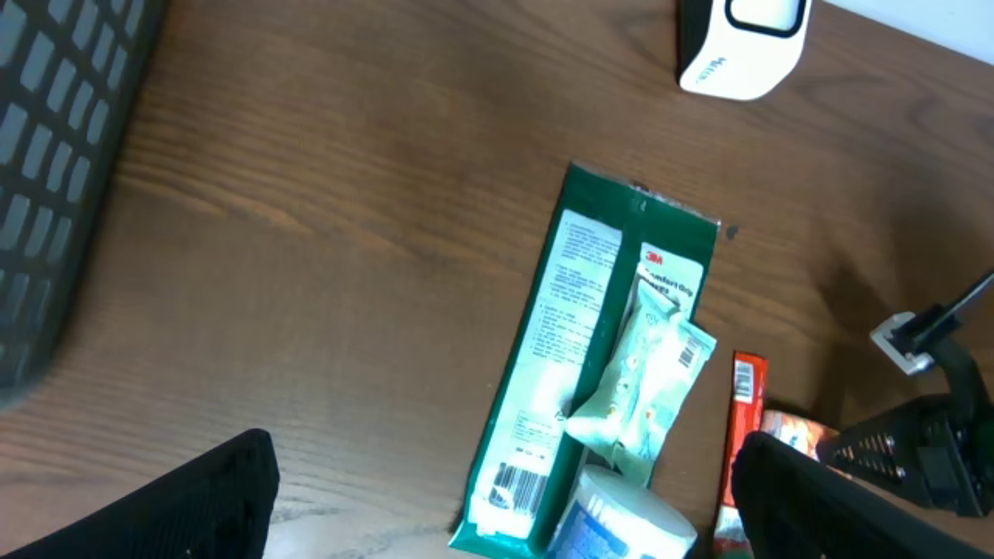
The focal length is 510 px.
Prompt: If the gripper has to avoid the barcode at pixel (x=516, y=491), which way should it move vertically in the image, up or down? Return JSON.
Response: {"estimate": "up"}

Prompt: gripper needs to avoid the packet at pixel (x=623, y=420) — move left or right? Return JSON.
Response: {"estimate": "left"}

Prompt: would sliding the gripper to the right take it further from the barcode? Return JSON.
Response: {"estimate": false}

